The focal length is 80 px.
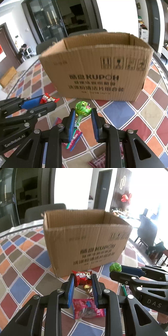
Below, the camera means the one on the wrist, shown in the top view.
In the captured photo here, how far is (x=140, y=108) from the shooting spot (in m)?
0.169

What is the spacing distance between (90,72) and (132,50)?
0.085 m

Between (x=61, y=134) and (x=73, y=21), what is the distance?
377.0cm

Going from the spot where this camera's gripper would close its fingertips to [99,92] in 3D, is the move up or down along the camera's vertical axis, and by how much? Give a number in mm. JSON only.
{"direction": "up", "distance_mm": 24}

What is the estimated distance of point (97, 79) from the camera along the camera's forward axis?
157 millimetres

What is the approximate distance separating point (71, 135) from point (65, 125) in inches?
0.50

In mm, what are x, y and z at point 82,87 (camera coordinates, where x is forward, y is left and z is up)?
(188, 3, -7)

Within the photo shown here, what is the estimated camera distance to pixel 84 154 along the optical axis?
0.126m

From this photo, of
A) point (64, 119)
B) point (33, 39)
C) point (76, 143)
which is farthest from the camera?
point (33, 39)

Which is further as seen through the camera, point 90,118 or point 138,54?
point 90,118

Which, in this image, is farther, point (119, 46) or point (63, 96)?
point (63, 96)

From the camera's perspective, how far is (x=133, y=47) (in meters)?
0.091

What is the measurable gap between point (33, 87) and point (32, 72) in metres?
0.196

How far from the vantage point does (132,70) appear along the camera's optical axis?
0.119m

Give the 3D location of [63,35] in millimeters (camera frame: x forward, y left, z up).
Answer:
(1368, 403, 1003)

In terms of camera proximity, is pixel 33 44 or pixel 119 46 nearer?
pixel 119 46

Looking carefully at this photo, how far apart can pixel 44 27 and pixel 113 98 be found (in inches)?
78.21

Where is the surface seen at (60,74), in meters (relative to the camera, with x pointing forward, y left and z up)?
(0.173, 0.054, 0.022)

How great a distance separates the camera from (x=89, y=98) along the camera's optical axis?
217mm

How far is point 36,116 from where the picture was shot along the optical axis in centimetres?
8.9

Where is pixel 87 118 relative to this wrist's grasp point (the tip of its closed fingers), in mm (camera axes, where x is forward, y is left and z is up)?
(63, -8, -44)

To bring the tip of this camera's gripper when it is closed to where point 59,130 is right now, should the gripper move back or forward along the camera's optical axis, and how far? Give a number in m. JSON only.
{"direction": "back", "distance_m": 0.060}

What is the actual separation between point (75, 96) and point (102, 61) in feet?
0.459

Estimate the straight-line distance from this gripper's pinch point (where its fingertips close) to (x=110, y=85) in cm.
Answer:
7.7

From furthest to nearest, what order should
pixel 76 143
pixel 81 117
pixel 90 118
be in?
pixel 90 118
pixel 76 143
pixel 81 117

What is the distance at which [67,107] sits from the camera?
0.743 ft

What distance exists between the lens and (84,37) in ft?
0.744
